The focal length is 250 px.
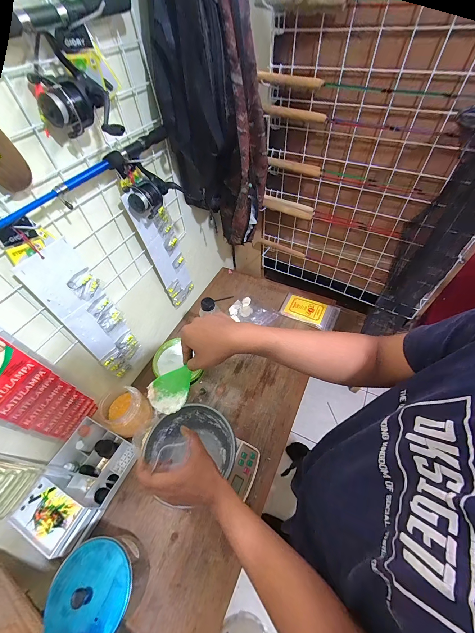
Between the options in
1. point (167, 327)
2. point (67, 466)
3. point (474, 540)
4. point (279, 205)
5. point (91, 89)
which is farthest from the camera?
point (167, 327)

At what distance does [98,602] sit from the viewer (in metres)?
0.429

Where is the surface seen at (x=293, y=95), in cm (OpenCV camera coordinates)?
(13.6, -54.2, 62.1)

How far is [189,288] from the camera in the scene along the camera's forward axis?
87.5 cm

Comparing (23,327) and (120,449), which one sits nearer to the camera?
(23,327)

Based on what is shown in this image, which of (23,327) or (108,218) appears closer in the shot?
(23,327)

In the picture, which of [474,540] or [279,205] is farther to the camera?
[279,205]

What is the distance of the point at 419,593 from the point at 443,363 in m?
0.207

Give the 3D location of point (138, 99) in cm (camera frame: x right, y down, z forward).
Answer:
(-20.0, -43.6, 50.8)

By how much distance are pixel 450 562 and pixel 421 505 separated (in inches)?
1.83

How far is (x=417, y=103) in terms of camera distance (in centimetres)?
51.0

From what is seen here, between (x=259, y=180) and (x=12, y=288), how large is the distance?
0.627 meters

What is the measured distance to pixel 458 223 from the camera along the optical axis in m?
0.615

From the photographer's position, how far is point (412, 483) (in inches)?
9.72

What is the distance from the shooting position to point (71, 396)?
557 millimetres

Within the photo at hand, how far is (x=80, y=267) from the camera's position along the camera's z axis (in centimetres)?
48.5

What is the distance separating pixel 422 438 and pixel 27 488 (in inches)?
27.91

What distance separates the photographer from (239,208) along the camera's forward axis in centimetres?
73.7

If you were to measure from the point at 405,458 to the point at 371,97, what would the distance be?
671 mm

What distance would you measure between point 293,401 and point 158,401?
0.426 m

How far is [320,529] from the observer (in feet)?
1.211

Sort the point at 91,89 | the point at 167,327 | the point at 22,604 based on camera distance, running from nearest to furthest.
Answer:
1. the point at 91,89
2. the point at 22,604
3. the point at 167,327

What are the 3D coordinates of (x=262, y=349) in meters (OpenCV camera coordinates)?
(0.036, 0.049, 0.373)
